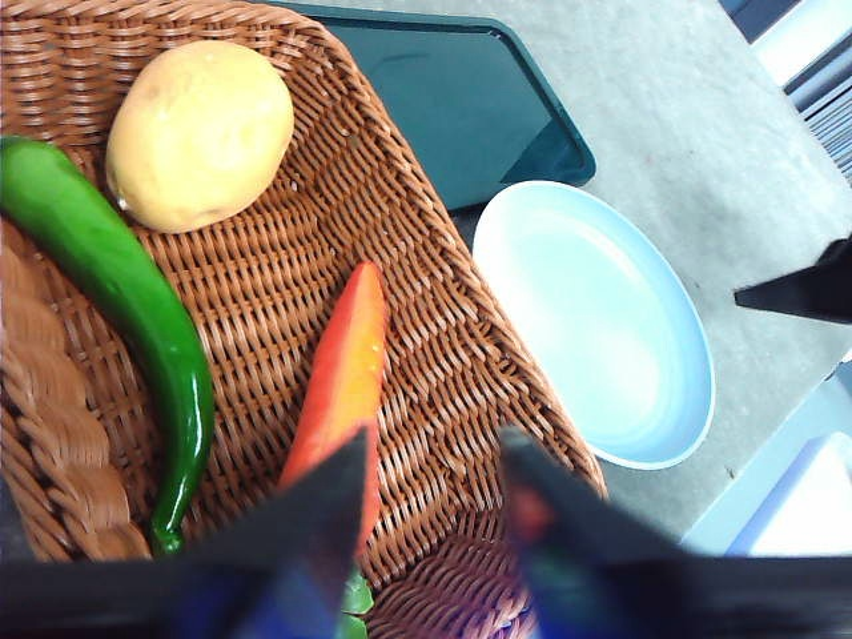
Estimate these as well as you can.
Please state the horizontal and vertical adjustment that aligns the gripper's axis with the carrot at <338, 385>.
1.6 in to the left and 1.6 in down
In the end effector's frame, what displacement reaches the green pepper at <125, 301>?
4.4 in to the left, 0.0 in up and 3.7 in forward
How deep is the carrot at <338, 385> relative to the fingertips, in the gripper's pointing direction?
4.3 in
